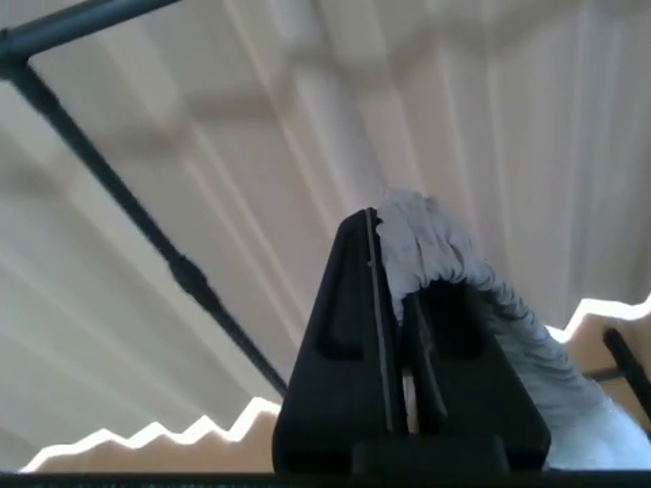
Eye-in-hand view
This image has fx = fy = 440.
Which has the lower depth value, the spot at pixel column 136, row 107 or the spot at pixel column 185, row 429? The spot at pixel column 136, row 107.
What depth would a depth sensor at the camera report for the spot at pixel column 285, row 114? Approx. 71.0 cm.
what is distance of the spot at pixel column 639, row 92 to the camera Approx. 73.6 cm.
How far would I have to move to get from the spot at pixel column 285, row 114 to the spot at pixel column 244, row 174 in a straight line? Approx. 12.0 cm.
